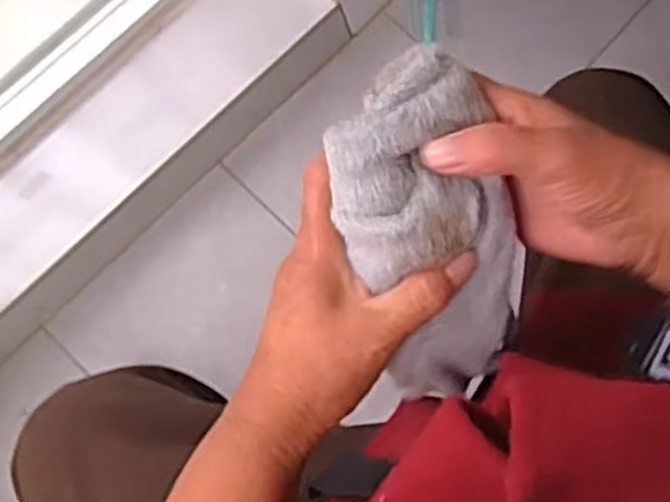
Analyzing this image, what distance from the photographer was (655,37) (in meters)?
1.09

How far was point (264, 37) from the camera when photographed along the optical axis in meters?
1.21

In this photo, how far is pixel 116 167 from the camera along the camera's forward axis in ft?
4.29

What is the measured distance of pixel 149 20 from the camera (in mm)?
1164

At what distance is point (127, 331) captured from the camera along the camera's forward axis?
3.780 ft

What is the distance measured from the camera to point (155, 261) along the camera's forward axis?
1.16 meters

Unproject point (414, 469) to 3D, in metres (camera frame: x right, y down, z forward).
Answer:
(0.029, 0.074, 0.301)

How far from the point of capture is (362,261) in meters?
0.40

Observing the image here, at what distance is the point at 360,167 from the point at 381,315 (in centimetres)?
6.7

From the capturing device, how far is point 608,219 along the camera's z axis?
0.37 m

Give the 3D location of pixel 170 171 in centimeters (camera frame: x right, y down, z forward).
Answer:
(-19.6, -10.2, 114.9)

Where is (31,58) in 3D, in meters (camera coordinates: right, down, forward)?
(-0.353, -0.235, 1.126)

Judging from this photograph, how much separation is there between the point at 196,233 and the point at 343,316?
793 millimetres

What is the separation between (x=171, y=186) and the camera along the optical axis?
3.775 ft

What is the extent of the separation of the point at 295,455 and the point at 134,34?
0.89m
